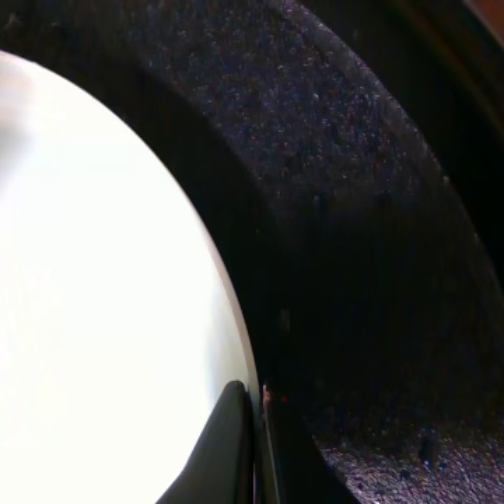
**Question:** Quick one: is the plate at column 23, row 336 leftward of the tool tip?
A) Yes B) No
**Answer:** A

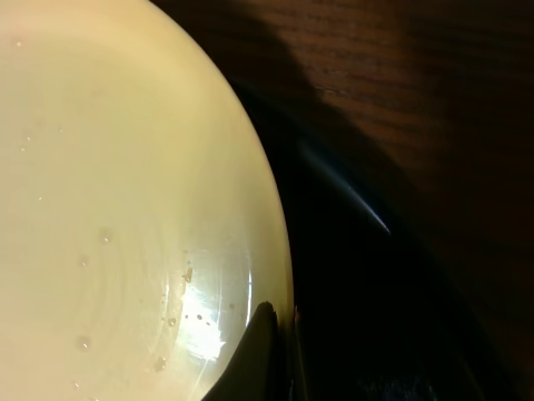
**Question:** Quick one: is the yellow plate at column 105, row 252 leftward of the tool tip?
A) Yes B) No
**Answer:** A

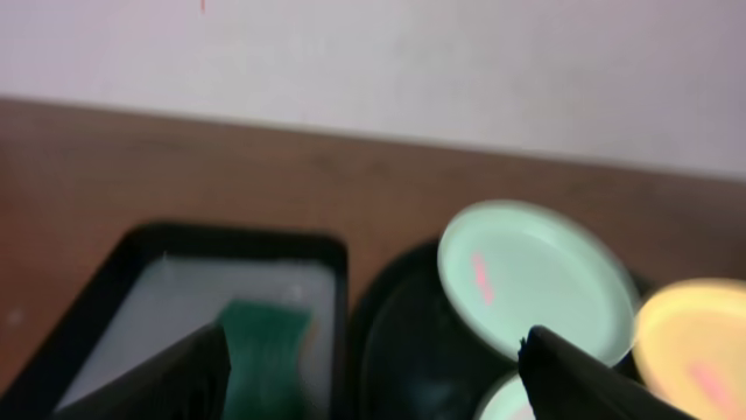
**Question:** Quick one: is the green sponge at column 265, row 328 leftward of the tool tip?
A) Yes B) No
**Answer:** A

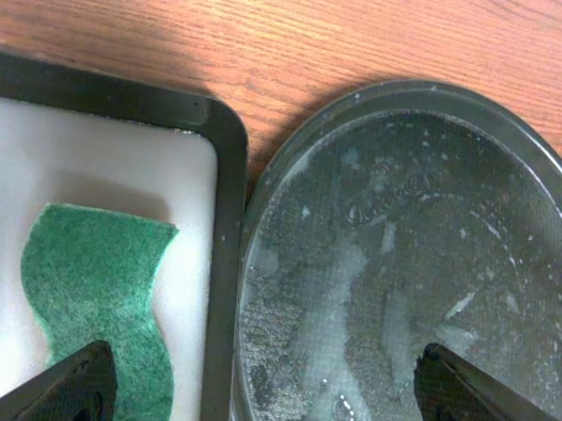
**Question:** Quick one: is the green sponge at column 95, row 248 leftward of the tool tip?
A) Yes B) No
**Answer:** A

